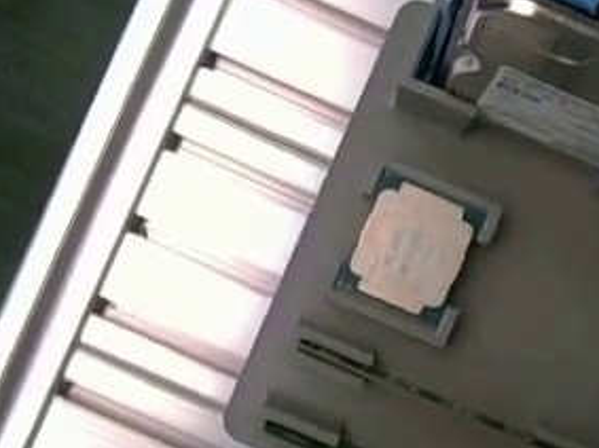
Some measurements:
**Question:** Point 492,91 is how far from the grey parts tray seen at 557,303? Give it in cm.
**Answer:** Around 10.6 centimetres.

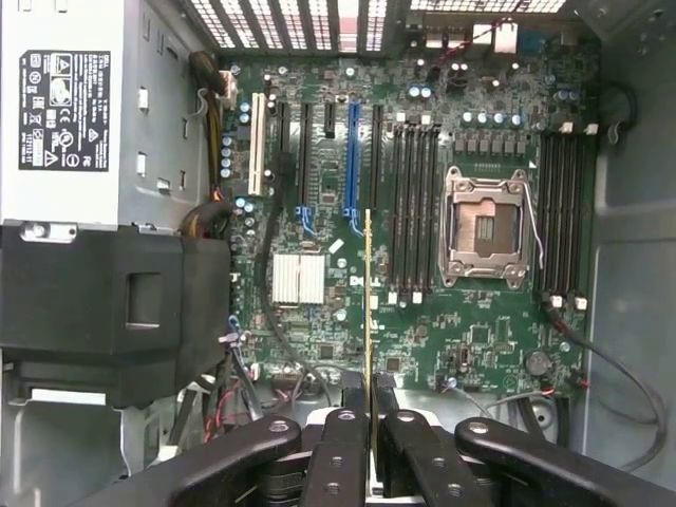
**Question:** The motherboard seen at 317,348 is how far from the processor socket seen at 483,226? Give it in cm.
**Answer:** Around 17.8 centimetres.

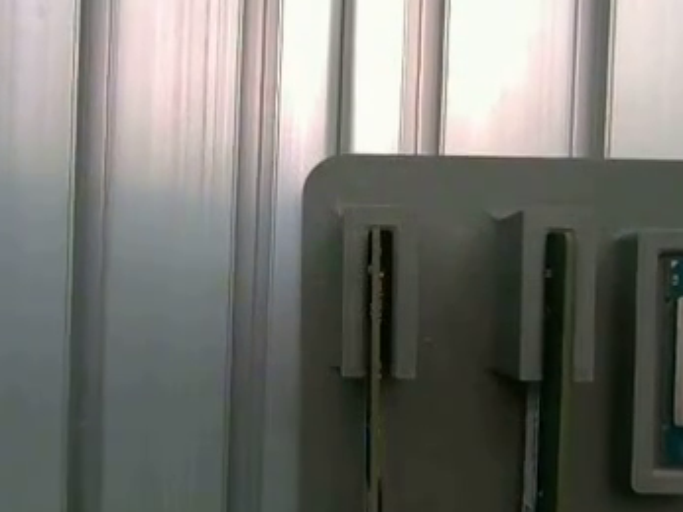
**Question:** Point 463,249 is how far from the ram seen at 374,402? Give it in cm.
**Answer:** Around 4.4 centimetres.

